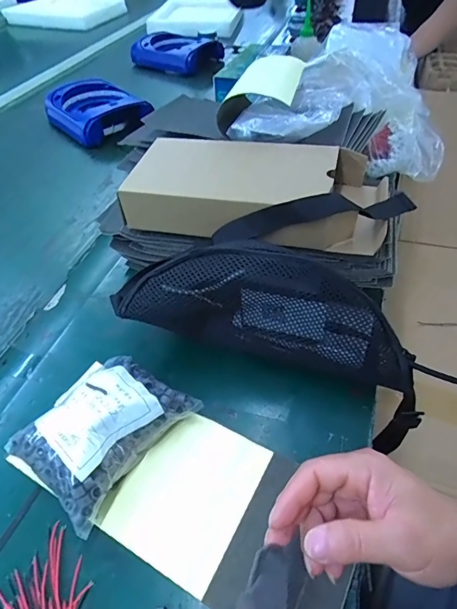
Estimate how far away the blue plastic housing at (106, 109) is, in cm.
85.2
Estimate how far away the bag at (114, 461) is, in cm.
35.3
